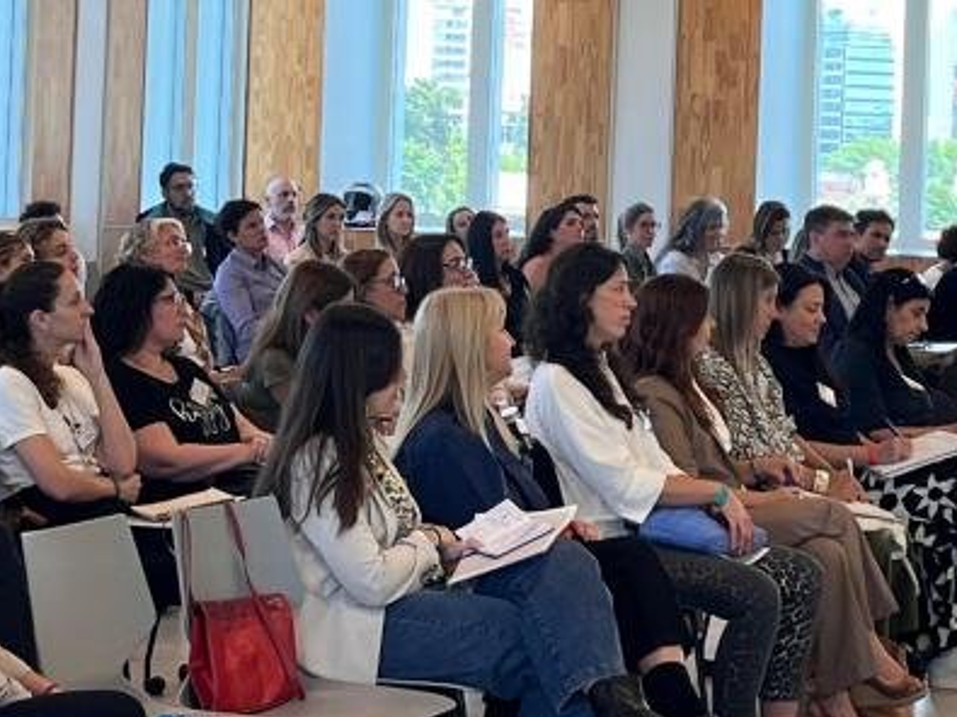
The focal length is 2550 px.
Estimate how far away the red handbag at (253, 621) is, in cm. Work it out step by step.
Edges: (226, 500), (257, 714)
Physical size: about 39.4 cm
Apparent size = sqrt((257 - 226)^2 + (714 - 500)^2) = 216 px
Distance from the camera = focal length * physical size / apparent size = 2550 * 39.4 / 216 = 465.1 cm
